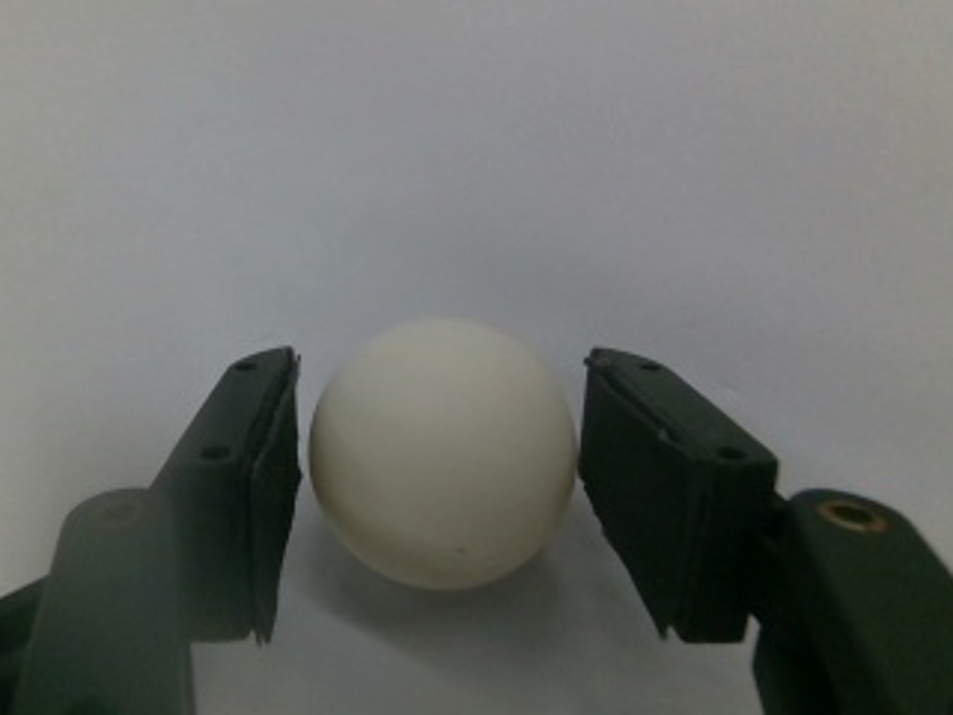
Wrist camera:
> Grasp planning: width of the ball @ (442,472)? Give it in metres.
0.034 metres
